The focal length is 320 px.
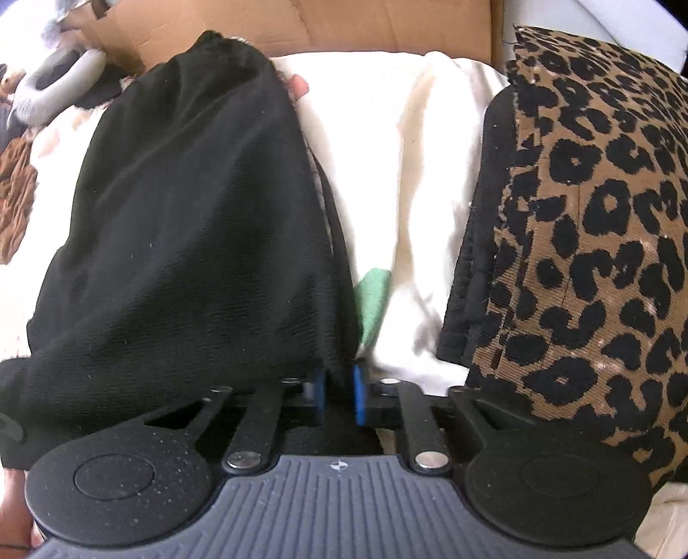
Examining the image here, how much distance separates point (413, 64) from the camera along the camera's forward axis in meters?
0.228

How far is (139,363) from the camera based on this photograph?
0.143 meters

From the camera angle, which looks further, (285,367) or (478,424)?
(285,367)

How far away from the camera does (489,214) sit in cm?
15.7

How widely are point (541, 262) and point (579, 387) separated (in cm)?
5.7

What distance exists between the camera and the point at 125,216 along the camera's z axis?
0.237 metres

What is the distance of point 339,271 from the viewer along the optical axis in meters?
0.177

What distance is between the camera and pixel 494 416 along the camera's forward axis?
0.074 meters

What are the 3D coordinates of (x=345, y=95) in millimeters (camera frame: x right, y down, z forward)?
(3, -173, 241)

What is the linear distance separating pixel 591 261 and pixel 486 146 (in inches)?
4.38

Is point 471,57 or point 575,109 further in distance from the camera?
point 471,57

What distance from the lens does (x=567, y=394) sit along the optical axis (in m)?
0.108

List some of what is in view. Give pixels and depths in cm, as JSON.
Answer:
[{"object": "folded leopard-print garment", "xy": [593, 224], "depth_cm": 10.0}, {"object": "cream sheet", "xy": [399, 181], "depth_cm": 19.3}]

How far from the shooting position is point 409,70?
0.738 feet

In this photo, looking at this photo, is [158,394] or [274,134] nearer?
[158,394]

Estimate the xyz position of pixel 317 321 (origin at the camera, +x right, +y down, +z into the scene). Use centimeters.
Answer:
(-1.3, 1.4, 15.7)

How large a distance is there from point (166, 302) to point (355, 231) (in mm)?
117

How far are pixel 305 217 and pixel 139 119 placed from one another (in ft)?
0.934
